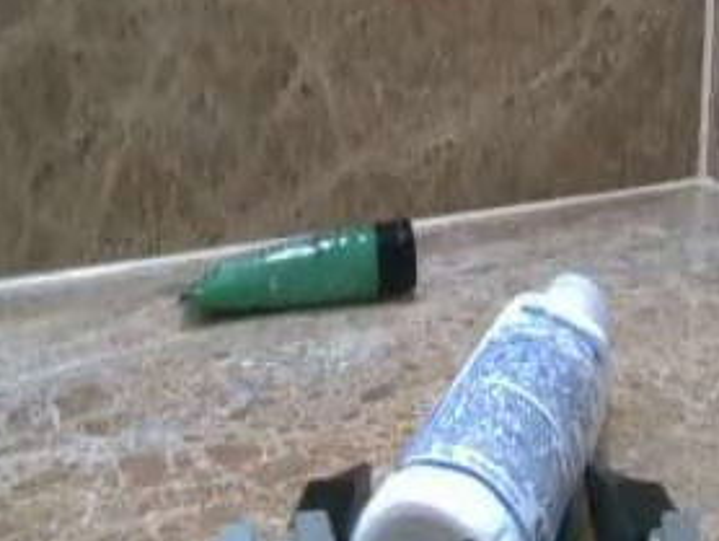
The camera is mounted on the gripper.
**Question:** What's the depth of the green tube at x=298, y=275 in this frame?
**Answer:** 36.1 cm

